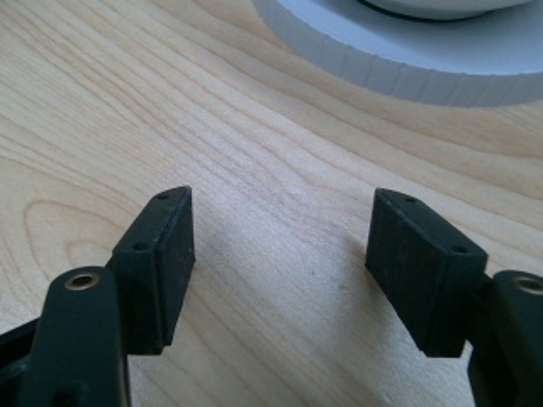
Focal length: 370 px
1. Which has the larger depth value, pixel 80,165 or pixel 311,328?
That would be pixel 80,165.
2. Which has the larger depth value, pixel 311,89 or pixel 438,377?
That would be pixel 311,89.
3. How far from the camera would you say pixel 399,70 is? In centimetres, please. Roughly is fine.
I'd say 13 cm.
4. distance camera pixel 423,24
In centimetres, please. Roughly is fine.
About 14 cm.
